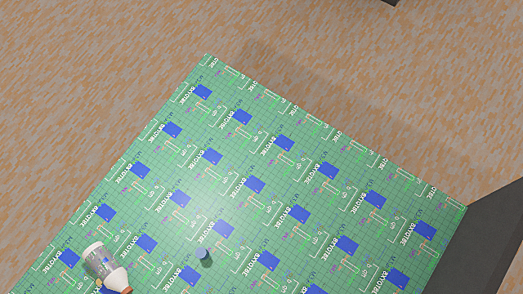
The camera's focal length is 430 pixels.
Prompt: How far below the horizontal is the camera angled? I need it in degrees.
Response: 70

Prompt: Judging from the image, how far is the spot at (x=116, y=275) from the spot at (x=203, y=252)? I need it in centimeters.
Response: 23.0

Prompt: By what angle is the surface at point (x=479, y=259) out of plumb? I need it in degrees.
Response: 0

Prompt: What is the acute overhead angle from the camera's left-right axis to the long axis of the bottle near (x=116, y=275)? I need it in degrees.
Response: 45

